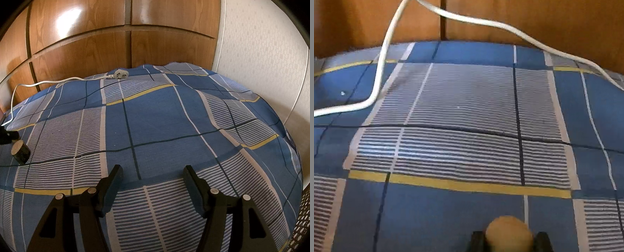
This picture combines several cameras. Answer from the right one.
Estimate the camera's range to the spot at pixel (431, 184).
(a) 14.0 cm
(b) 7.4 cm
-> (a) 14.0 cm
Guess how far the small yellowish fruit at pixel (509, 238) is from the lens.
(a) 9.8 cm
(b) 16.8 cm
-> (a) 9.8 cm
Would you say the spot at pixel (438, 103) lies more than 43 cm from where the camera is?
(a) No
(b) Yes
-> (a) No
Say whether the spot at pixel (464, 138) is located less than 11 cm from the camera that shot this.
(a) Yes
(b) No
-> (b) No
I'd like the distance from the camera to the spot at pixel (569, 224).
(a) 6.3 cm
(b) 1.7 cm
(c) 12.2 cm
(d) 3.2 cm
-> (c) 12.2 cm
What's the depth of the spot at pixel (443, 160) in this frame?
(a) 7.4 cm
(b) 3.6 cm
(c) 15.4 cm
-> (c) 15.4 cm
